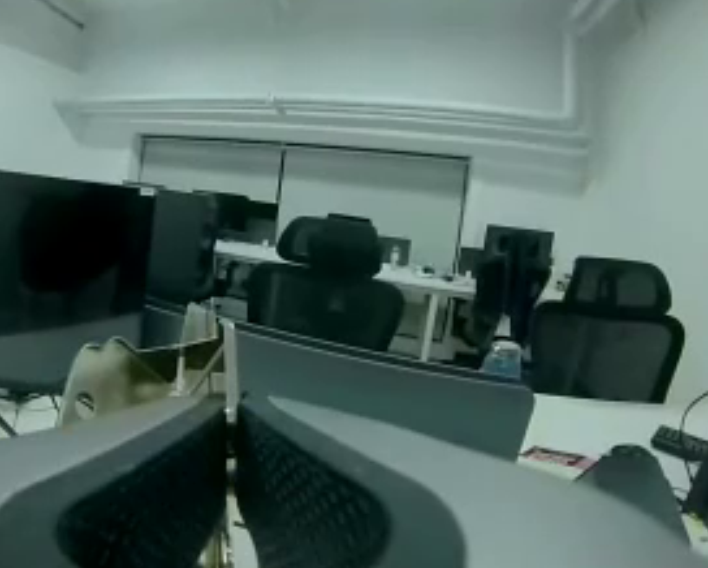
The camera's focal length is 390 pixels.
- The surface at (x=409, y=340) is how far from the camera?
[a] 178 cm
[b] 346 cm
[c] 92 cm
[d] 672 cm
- b
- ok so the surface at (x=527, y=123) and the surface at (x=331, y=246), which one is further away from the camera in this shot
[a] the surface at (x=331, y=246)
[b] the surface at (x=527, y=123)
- b
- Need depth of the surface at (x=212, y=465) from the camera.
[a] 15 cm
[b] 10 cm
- b
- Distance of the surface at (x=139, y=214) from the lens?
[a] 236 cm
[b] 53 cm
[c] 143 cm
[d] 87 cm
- b
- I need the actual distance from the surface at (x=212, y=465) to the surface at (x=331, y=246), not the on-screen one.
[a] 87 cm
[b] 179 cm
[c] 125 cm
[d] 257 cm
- c
